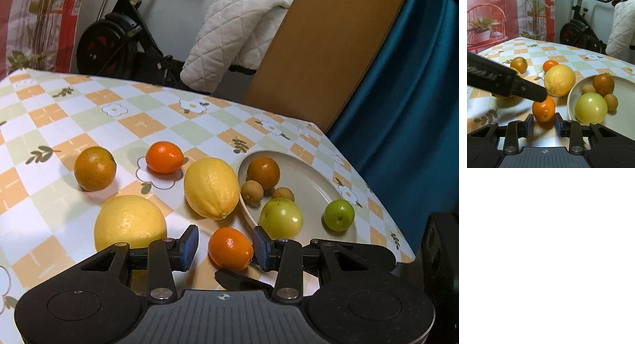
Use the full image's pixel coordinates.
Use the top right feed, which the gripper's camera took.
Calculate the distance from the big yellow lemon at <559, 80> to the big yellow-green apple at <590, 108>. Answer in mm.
Approximately 71 mm
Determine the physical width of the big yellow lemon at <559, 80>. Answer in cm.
Approximately 5.8 cm
